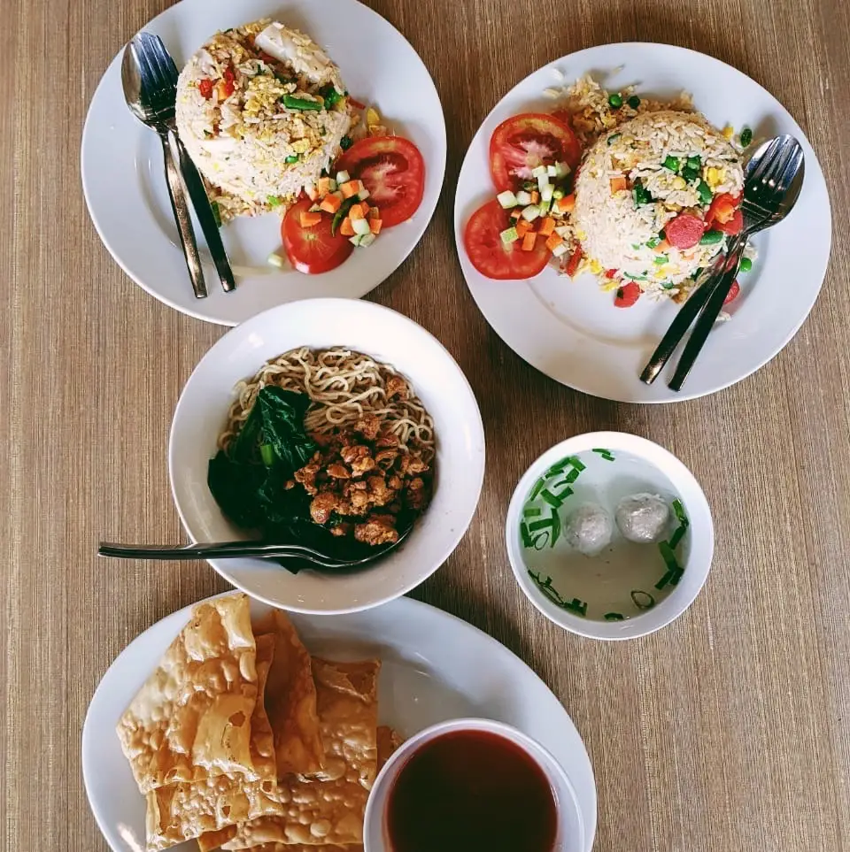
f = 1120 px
**Question:** Actual length of the stainless steel spoon @ [158, 124], please. Round it. Tell me briefly.
**Answer:** It measures roughly 19 centimetres.

**Question:** Give your best guess for how wide the fried wonton cracker @ [197, 702] is. Round it. Tell me briefly.
**Answer:** Around 7 centimetres across.

**Question:** Give an estimate of the overall length of the fried wonton cracker @ [197, 702]. Round it. Tell me briefly.
**Answer:** Estimated 14 centimetres.

**Question:** Do you know how wide the plate of fried rice @ [633, 218] is? Round it. Tell me briefly.
**Answer:** Close to 26 centimetres.

**Question:** What's the actual width across the small white bowl @ [381, 347]? Round it. Tell me briefly.
**Answer:** It measures about 20 centimetres.

**Question:** Compared to 19 centimetres, is the white ceramic plate @ [635, 333] wider? Write 1 for yes and 0 for no.
**Answer:** 1

**Question:** I want to know how far the stainless steel spoon @ [158, 124] is from the camera. Round it. Tell me briefly.
**Answer:** Depth: 79 centimetres.

